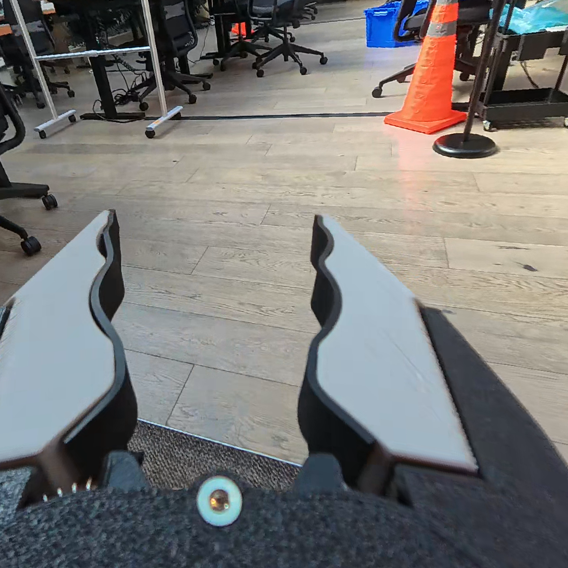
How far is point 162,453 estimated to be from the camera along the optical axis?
774 millimetres

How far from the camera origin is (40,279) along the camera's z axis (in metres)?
0.090

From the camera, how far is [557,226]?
1371 millimetres

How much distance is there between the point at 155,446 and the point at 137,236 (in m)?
0.856

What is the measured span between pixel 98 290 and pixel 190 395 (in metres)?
0.842

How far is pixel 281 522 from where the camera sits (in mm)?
53

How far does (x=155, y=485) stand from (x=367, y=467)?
2.588 ft

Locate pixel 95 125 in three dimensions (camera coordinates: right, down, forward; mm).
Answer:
(-1417, -1189, 2596)

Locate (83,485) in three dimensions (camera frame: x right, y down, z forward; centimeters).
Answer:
(-3.6, 3.6, 6.7)

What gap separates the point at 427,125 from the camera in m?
2.018

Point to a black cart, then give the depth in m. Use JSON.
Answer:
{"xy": [550, 32], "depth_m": 1.721}

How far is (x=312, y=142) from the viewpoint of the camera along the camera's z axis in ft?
6.707

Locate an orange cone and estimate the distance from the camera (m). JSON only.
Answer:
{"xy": [431, 53], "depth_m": 1.908}

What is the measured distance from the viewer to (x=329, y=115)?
2389 mm

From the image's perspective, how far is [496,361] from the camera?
95.9 centimetres

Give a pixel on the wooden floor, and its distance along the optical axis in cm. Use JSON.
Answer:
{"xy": [406, 242], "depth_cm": 131.7}
